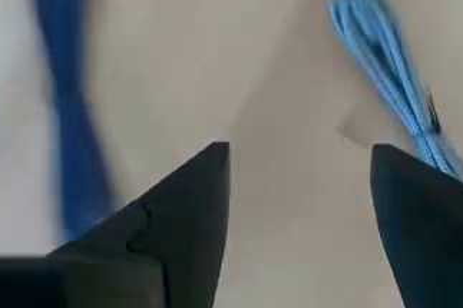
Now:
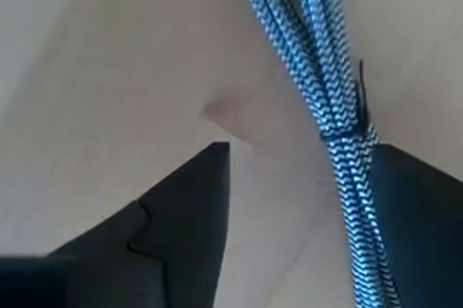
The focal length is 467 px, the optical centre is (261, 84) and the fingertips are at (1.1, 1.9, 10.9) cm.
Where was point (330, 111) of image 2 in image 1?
[417, 118]
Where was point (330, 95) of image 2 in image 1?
[415, 109]
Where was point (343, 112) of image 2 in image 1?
[425, 118]
